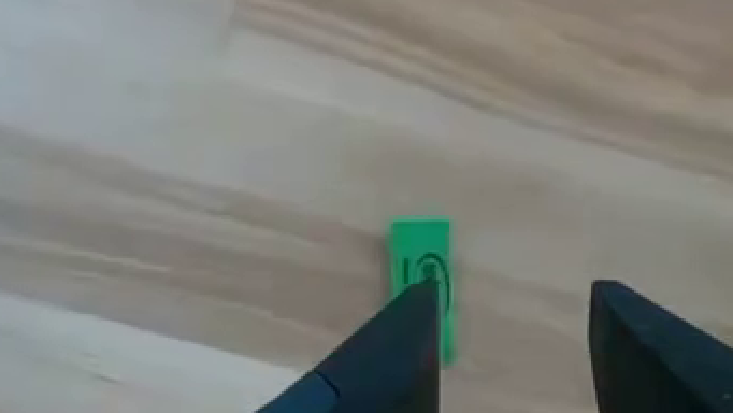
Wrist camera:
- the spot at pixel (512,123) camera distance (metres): 0.229
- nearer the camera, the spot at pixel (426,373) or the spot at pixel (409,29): spot at pixel (426,373)
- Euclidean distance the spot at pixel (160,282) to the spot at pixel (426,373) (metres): 0.178
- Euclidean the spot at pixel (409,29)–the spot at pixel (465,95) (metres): 0.029
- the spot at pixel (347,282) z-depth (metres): 0.239
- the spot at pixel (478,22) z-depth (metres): 0.227
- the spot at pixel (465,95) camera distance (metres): 0.230
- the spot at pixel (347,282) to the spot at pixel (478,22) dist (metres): 0.097
